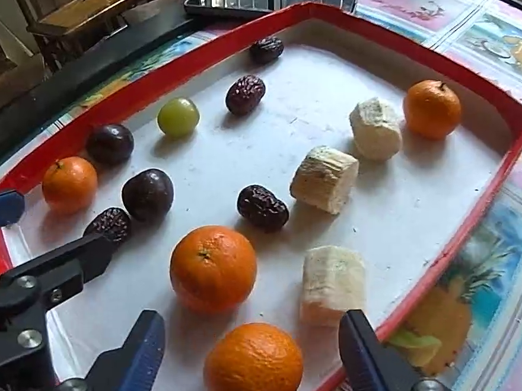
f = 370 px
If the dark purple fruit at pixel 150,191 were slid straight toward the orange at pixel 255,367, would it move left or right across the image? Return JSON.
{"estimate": "right"}
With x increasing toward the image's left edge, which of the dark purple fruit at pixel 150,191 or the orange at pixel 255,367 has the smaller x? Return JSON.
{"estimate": "the orange"}
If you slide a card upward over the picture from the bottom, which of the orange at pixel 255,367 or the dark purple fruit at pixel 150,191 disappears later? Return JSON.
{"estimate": "the dark purple fruit"}
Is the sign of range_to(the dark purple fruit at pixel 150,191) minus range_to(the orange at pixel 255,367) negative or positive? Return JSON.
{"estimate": "positive"}
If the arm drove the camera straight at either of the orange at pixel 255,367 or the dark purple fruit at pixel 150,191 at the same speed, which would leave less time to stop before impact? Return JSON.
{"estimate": "the orange"}
